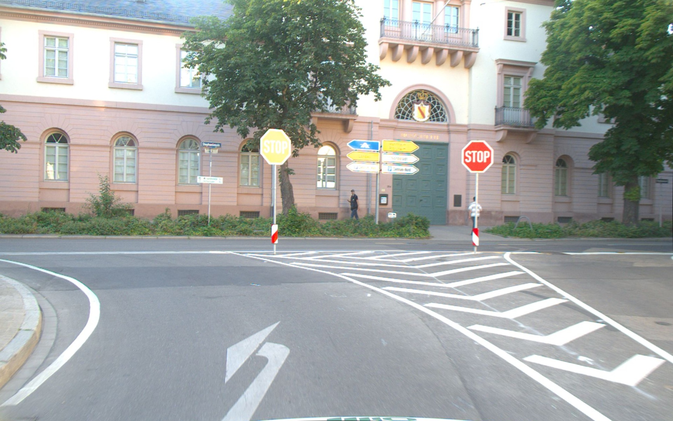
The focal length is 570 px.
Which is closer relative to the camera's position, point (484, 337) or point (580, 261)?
point (484, 337)

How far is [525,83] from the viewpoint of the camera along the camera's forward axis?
1298 inches

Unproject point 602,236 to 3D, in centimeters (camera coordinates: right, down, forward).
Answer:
(1256, 135, 2729)

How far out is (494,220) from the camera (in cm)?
3244

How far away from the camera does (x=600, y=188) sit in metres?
35.7

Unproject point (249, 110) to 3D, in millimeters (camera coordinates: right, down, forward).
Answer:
(-4121, -4118, 25287)

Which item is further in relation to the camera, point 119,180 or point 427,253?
point 119,180

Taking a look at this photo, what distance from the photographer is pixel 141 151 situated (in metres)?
27.8

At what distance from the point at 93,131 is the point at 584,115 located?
24.6 m

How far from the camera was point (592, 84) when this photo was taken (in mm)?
25442

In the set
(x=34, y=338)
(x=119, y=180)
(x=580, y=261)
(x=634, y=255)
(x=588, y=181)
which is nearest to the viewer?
(x=34, y=338)

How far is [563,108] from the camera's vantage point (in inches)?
1129

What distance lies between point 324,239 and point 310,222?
9.65 feet

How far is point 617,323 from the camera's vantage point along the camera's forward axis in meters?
7.23

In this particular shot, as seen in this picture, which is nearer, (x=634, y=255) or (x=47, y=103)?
(x=634, y=255)

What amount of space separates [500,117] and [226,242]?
2009cm

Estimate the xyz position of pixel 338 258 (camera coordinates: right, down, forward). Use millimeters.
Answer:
(-80, 1235, 14199)

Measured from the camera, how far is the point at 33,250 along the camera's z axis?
1459 cm

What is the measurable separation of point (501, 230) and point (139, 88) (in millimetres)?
18980

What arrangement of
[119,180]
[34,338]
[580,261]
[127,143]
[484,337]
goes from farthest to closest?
[127,143], [119,180], [580,261], [484,337], [34,338]

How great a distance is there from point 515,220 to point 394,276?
19239 mm

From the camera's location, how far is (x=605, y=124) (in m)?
35.2

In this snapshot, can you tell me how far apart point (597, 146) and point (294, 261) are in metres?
21.0
